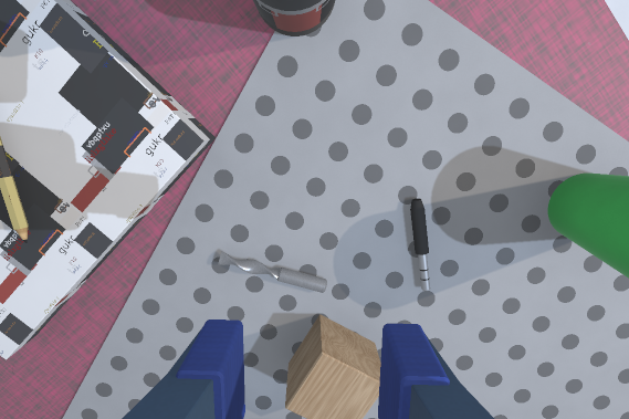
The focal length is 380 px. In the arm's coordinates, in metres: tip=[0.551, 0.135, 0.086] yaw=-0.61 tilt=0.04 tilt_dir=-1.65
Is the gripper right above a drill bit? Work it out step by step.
Drill bit: at (276, 273)
Spot straight below the gripper: (309, 202)
Error right in the image: about -0.024 m
Error up in the image: about -0.052 m
Image right, in the arm's axes = (cos(yaw), sin(yaw)) = (cos(-0.61), sin(-0.61)) = (0.820, -0.573)
Image up, in the arm's axes = (-sin(yaw), cos(yaw)) = (0.573, 0.820)
Move = error right * image right + error up * image up = -0.024 * (0.820, -0.573) + (-0.052) * (0.573, 0.820) = (-0.049, -0.029) m
Goal = tip + move = (0.551, 0.135) + (-0.049, -0.029) = (0.502, 0.106) m
Distance to move = sqrt((-0.049)^2 + (-0.029)^2) = 0.057 m
Lined up (within 0.02 m)? 0.057 >= 0.02, so no
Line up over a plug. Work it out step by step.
Plug: at (420, 240)
Spot straight below the gripper: (309, 202)
Error right in the image: about 0.080 m
Error up in the image: about -0.025 m
Image right, in the arm's axes = (cos(yaw), sin(yaw)) = (cos(-0.61), sin(-0.61)) = (0.820, -0.573)
Image up, in the arm's axes = (-sin(yaw), cos(yaw)) = (0.573, 0.820)
Move = error right * image right + error up * image up = 0.080 * (0.820, -0.573) + (-0.025) * (0.573, 0.820) = (0.051, -0.066) m
Goal = tip + move = (0.551, 0.135) + (0.051, -0.066) = (0.602, 0.069) m
Distance to move = sqrt(0.051^2 + (-0.066)^2) = 0.083 m
Lined up to begin with (within 0.02 m)? 0.083 >= 0.02, so no
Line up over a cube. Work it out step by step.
Cube: at (333, 377)
Spot straight below the gripper: (309, 202)
Error right in the image: about 0.017 m
Error up in the image: about -0.106 m
Image right, in the arm's axes = (cos(yaw), sin(yaw)) = (cos(-0.61), sin(-0.61)) = (0.820, -0.573)
Image up, in the arm's axes = (-sin(yaw), cos(yaw)) = (0.573, 0.820)
Move = error right * image right + error up * image up = 0.017 * (0.820, -0.573) + (-0.106) * (0.573, 0.820) = (-0.047, -0.097) m
Goal = tip + move = (0.551, 0.135) + (-0.047, -0.097) = (0.504, 0.038) m
Distance to move = sqrt((-0.047)^2 + (-0.097)^2) = 0.108 m
Lined up to begin with (within 0.02 m)? 0.108 >= 0.02, so no
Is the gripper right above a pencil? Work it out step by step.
Pencil: at (0, 165)
Spot straight below the gripper: (309, 202)
Error right in the image: about -0.187 m
Error up in the image: about 0.029 m
Image right, in the arm's axes = (cos(yaw), sin(yaw)) = (cos(-0.61), sin(-0.61)) = (0.820, -0.573)
Image up, in the arm's axes = (-sin(yaw), cos(yaw)) = (0.573, 0.820)
Move = error right * image right + error up * image up = -0.187 * (0.820, -0.573) + 0.029 * (0.573, 0.820) = (-0.137, 0.131) m
Goal = tip + move = (0.551, 0.135) + (-0.137, 0.131) = (0.414, 0.266) m
Distance to move = sqrt((-0.137)^2 + 0.131^2) = 0.190 m
Lined up (within 0.02 m)? 0.190 >= 0.02, so no
